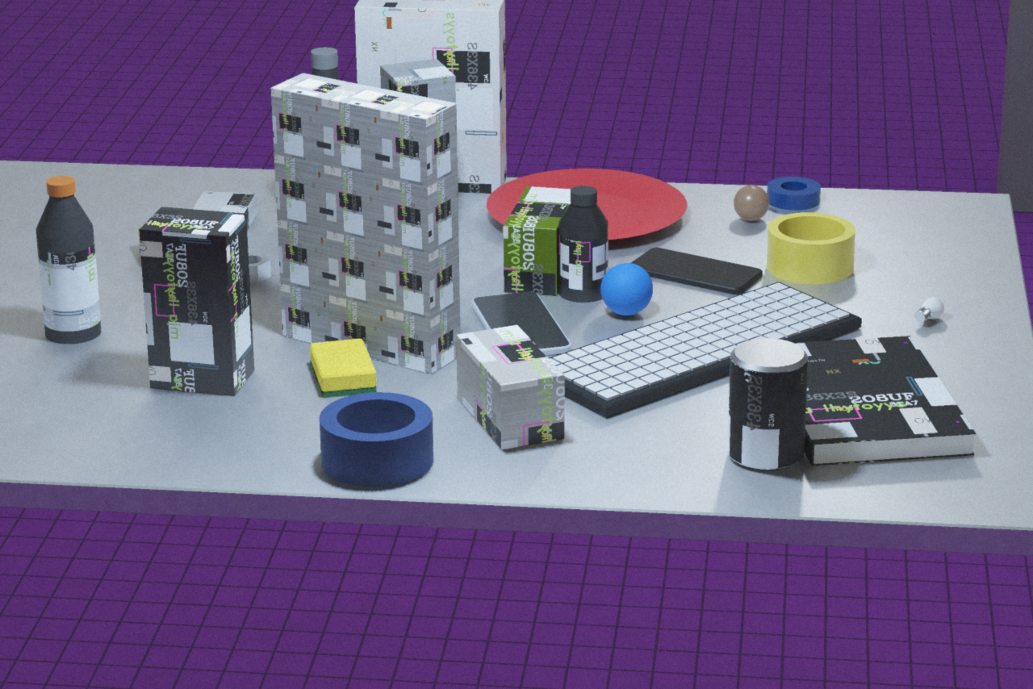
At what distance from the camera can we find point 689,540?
385.5cm

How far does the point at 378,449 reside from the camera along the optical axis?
244.4cm

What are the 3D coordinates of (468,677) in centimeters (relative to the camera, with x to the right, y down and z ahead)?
(-6.5, 45.0, 350.6)

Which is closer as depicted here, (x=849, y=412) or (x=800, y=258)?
(x=849, y=412)

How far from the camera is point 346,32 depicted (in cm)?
619.1

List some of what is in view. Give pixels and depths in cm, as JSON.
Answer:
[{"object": "ball", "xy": [751, 202], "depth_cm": 305.8}, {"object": "bulb", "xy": [930, 310], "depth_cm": 279.5}]

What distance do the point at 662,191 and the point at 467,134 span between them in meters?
0.247

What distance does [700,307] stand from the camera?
9.223ft

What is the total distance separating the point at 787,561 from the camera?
3.796 m

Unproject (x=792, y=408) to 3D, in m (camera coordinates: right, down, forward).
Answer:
(0.261, 0.061, 2.458)

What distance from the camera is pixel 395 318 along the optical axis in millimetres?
2690

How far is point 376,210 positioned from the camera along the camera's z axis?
2.652 m

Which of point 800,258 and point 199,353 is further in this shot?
point 800,258

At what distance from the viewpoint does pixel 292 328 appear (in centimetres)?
277.2

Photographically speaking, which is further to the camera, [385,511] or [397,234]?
[397,234]

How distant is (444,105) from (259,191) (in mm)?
625

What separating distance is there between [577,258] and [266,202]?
0.491 meters

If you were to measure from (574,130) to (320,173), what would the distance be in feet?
9.501
